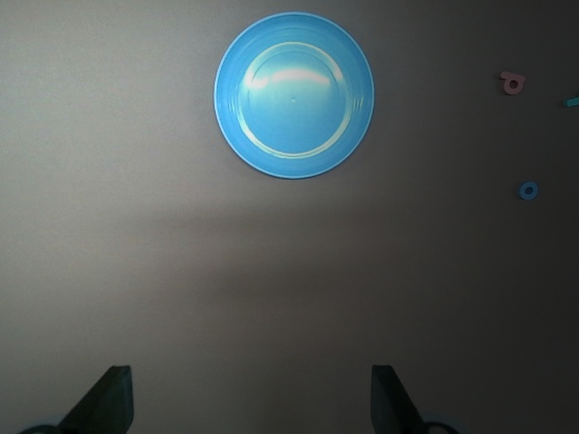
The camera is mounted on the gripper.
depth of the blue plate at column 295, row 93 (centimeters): 52
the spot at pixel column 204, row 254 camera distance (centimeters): 56
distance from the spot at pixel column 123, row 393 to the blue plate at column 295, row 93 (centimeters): 44
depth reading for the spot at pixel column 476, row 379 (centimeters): 62
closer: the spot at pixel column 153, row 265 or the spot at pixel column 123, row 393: spot at pixel column 123, row 393
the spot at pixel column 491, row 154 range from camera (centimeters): 55
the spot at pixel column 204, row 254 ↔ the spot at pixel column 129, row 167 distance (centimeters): 15
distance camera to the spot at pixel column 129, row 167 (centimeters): 53
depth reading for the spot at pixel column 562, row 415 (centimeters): 64
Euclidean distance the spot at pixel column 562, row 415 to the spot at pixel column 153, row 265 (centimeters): 67
